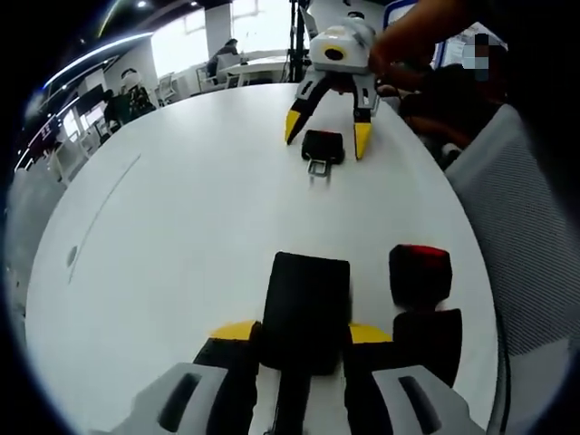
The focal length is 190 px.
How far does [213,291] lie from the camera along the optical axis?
0.138m

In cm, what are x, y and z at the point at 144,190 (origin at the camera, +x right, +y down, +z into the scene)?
(-22.4, -5.8, 20.9)

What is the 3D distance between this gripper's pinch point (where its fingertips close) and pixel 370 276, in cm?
6.7

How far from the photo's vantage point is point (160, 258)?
0.499 feet

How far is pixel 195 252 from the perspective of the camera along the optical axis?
0.157 metres

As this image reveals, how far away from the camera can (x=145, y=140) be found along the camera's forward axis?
321mm

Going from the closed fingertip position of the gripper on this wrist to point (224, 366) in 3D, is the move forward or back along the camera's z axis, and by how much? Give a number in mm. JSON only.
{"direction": "back", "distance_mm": 57}

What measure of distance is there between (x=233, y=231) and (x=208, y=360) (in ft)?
0.408

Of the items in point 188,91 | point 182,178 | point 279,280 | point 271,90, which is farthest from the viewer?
point 188,91

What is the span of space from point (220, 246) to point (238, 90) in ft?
1.929

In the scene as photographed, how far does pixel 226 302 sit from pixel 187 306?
36 millimetres

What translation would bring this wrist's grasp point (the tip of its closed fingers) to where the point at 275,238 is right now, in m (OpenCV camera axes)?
(-0.024, -0.051, 0.051)

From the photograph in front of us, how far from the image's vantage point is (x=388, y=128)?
30.5 cm

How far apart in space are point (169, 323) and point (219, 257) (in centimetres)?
7.6

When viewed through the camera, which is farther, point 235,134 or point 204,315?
point 235,134

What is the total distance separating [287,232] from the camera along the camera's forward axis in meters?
0.170

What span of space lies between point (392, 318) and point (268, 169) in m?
0.202

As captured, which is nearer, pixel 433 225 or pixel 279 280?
pixel 279 280

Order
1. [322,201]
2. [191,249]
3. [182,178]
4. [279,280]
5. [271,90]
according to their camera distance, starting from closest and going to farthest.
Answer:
[279,280], [191,249], [322,201], [182,178], [271,90]

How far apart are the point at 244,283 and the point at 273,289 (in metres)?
0.047

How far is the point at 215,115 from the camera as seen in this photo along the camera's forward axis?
0.346 meters

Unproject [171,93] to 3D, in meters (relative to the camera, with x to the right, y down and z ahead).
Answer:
(-2.937, -3.174, 2.859)

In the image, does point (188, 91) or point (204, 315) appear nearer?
point (204, 315)

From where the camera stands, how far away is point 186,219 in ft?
0.584

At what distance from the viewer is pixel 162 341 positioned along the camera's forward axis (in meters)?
0.109

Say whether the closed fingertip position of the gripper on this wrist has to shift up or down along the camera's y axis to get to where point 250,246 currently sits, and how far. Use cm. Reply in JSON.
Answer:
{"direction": "up", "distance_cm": 4.4}

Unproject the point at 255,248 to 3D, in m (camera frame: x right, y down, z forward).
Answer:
(-0.037, 0.016, 0.161)
